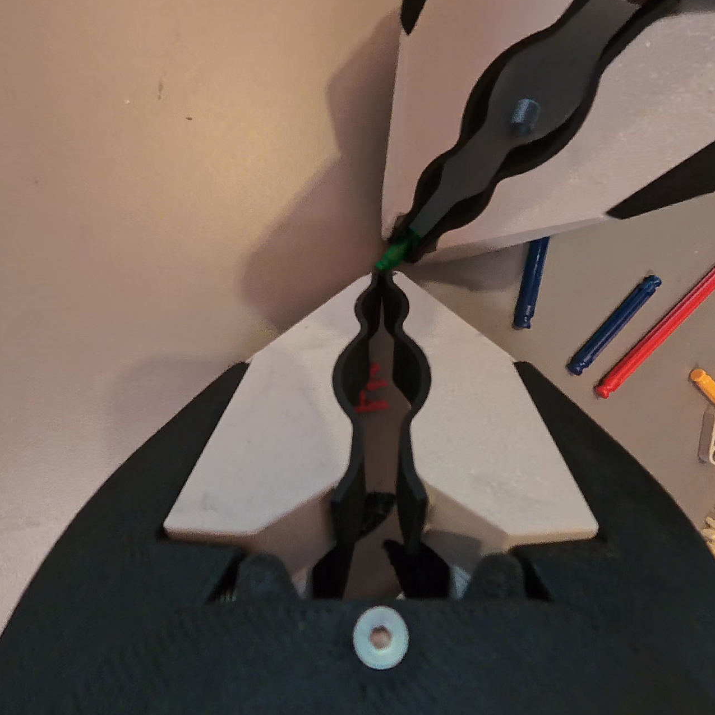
**For this image, determine the depth of the surface at (418,202).**
0.121 m

**I'd like the distance from the camera to the surface at (146,104).**
0.127 m

**How far does the surface at (608,31) lie from the point of view of this shot?**
0.160 m

**What distance is the surface at (495,38) from the camera at?**
0.084 m

